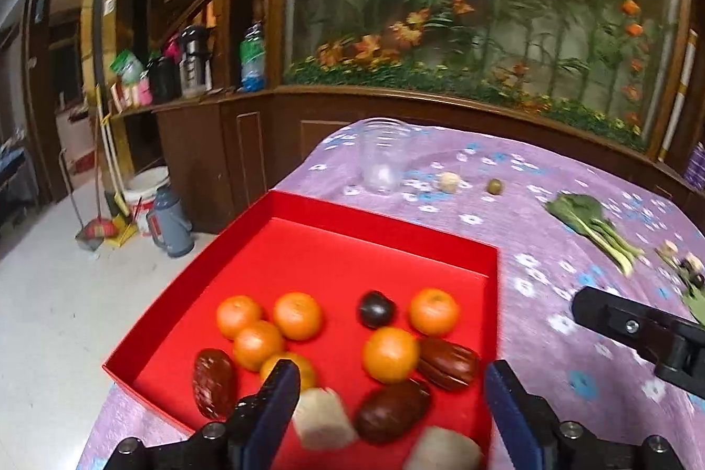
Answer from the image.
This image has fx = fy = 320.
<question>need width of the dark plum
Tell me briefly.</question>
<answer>That'd be about 2.7 cm.</answer>
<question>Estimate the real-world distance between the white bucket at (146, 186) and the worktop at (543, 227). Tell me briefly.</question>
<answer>Roughly 183.7 cm in a straight line.</answer>
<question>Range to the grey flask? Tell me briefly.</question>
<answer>The grey flask sits about 126.2 cm away.</answer>
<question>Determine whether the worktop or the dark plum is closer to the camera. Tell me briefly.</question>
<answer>It's the dark plum.</answer>
